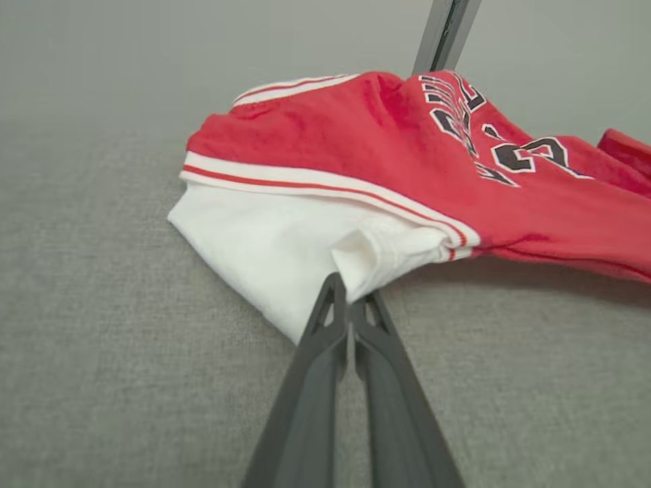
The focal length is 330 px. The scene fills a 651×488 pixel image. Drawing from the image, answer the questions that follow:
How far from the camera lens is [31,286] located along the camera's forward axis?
0.456 feet

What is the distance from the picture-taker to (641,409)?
0.410 ft

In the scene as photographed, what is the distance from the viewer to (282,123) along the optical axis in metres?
0.187

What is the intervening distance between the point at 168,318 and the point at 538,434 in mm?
150

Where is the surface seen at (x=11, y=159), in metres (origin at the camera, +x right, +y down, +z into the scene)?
(-0.181, -0.049, 0.202)

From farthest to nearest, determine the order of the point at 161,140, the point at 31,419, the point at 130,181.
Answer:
the point at 161,140 > the point at 130,181 > the point at 31,419

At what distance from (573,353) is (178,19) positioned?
50.7 cm

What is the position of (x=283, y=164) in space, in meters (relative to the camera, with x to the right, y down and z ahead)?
(-0.021, -0.041, 0.175)

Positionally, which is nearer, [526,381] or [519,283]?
[526,381]

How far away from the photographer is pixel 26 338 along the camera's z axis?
0.404 ft

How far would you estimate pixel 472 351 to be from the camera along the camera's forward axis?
5.40 inches

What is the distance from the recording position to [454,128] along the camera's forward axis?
17.8 cm

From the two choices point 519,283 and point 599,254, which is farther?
point 519,283

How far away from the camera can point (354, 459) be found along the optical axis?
10.4 centimetres

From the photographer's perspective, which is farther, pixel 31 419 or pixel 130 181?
pixel 130 181

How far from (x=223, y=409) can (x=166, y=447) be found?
19 millimetres

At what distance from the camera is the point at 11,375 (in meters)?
0.113

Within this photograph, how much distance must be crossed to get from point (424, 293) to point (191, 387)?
105 mm

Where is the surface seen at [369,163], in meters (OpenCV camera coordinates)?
(0.022, -0.039, 0.164)

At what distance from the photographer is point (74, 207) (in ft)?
0.576

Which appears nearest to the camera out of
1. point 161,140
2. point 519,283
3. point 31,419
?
point 31,419

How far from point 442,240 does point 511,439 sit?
3.13 inches

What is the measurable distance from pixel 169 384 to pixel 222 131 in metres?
0.134
